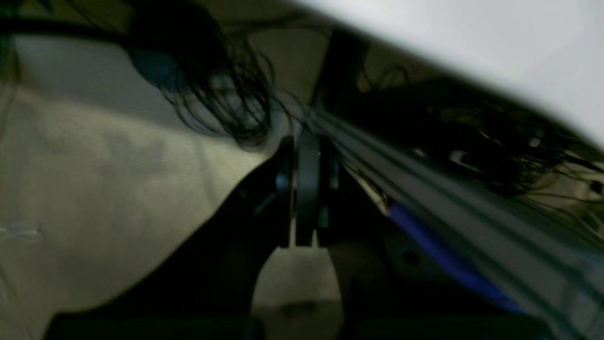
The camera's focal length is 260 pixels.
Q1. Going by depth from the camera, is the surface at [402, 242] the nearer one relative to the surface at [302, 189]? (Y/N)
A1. Y

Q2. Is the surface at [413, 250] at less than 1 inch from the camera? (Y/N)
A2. N

